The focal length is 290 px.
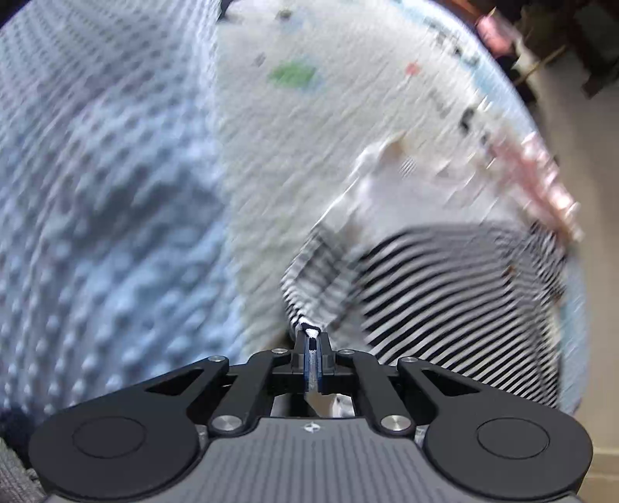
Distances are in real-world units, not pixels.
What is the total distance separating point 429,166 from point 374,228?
166 millimetres

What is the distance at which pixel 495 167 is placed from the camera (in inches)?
18.18

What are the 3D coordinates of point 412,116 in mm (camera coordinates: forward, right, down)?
(411, 168, -257)

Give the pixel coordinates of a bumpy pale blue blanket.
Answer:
(108, 217)

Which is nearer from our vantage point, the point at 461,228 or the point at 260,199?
the point at 260,199

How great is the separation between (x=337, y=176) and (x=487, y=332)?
1.008 feet

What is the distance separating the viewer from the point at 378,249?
0.324 meters

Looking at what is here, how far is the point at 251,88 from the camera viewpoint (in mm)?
314

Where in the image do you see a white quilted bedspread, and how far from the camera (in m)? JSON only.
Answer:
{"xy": [310, 163], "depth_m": 0.319}

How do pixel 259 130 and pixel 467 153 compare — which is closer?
pixel 259 130

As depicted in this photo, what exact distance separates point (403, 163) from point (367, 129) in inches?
2.76

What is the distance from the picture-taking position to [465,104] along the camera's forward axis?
19.62 inches

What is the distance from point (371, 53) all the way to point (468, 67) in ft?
1.382

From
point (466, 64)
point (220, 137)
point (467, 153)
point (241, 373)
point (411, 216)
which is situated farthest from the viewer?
point (466, 64)

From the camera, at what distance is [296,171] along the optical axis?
1.017 feet

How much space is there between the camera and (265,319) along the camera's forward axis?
266 millimetres

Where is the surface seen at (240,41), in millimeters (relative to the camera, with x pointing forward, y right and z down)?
(327, -110, -350)

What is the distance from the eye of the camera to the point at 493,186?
0.455 m

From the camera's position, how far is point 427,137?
1.348ft
